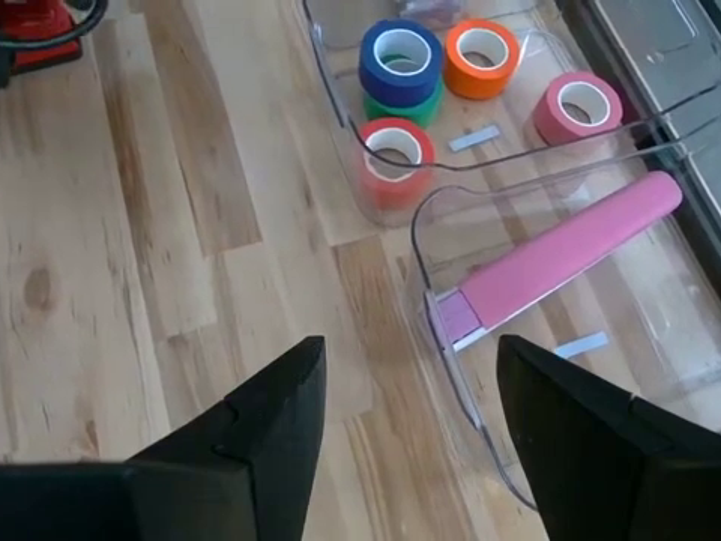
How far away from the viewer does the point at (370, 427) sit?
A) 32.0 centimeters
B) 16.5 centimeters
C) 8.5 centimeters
A
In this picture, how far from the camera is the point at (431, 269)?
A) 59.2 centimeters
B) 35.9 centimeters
B
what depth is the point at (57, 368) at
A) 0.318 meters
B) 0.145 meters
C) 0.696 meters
A
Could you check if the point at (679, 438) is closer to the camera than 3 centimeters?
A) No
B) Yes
A
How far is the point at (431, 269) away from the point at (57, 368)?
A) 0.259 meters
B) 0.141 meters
A
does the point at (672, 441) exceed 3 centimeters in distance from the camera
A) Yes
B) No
A
